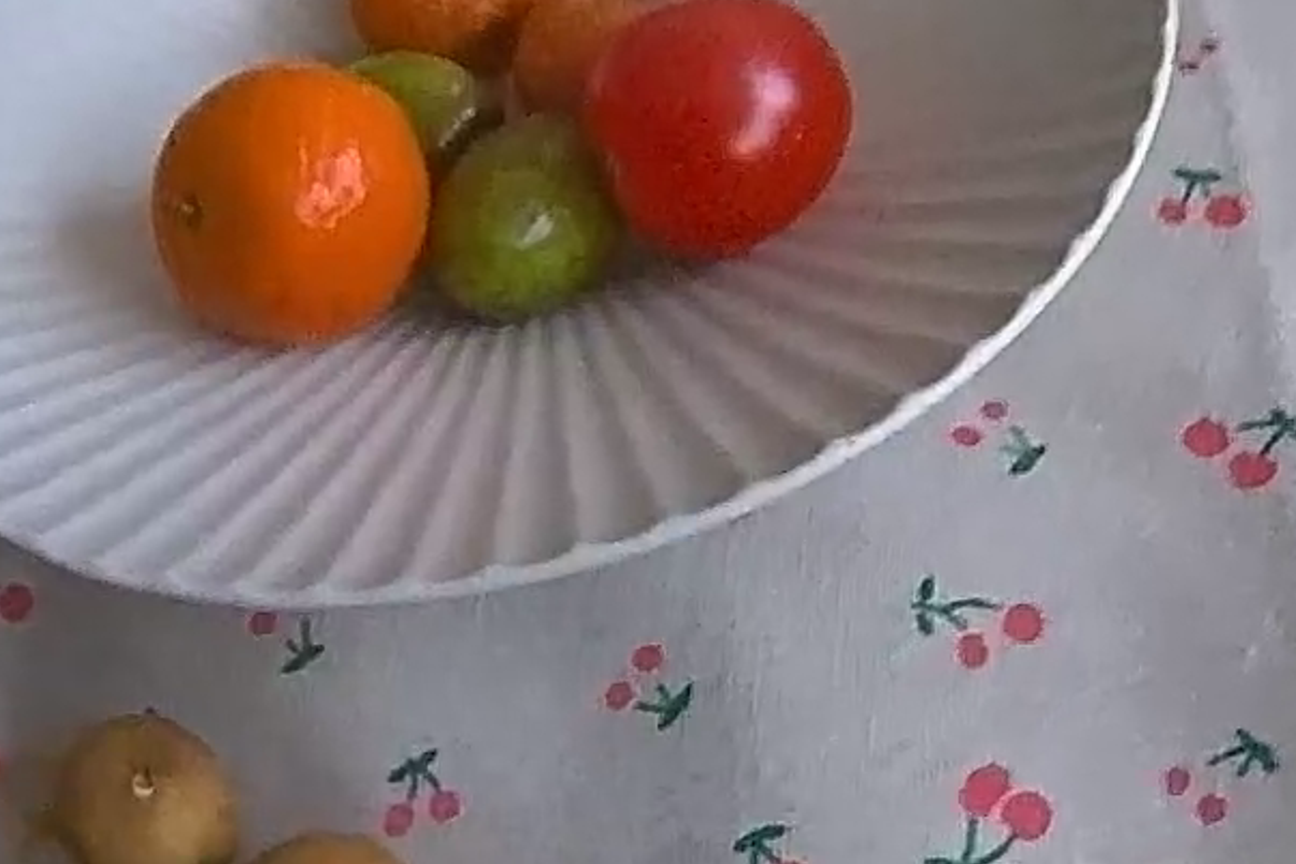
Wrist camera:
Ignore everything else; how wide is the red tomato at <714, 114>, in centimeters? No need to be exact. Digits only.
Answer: 4
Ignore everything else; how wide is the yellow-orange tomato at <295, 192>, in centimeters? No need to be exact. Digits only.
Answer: 4
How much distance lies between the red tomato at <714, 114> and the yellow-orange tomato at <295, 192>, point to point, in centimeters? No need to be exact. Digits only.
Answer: 6
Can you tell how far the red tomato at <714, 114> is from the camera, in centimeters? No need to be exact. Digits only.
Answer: 21
